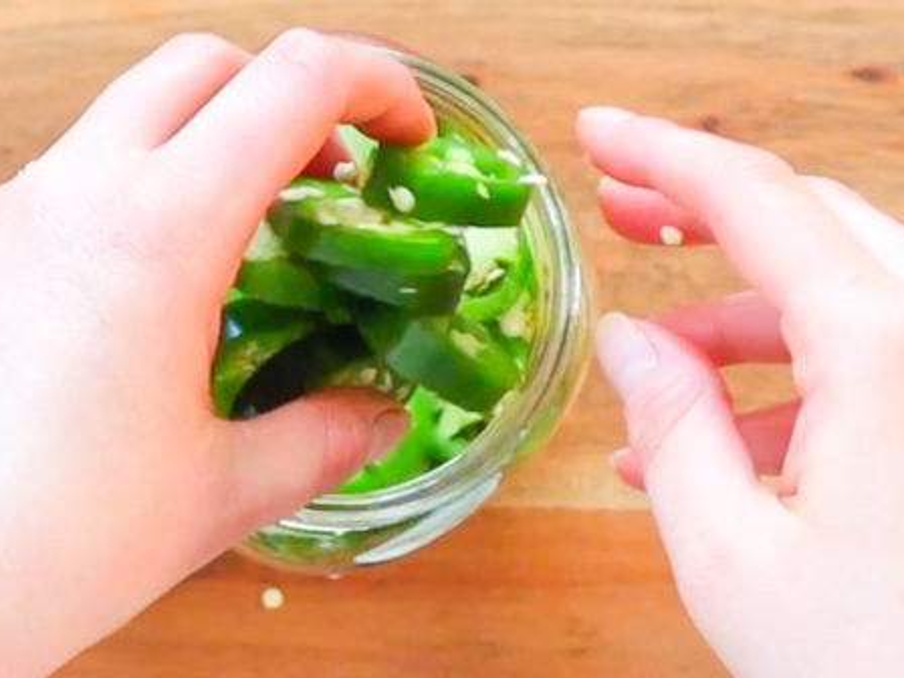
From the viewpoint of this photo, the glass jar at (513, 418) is 53.9 cm away.
